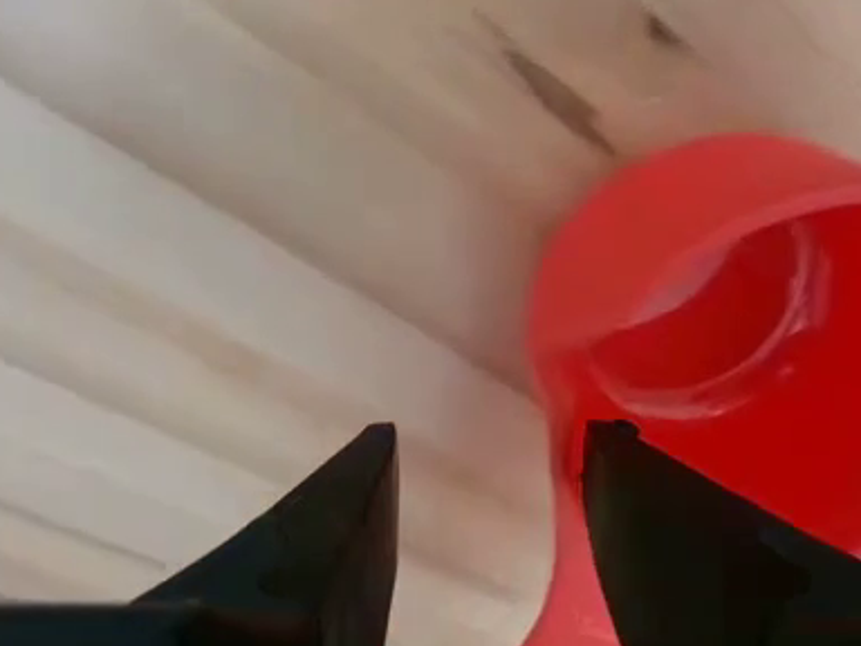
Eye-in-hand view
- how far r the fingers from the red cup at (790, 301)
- The Euclidean distance from the gripper fingertips to the red cup at (790, 301) is 3.2 in.
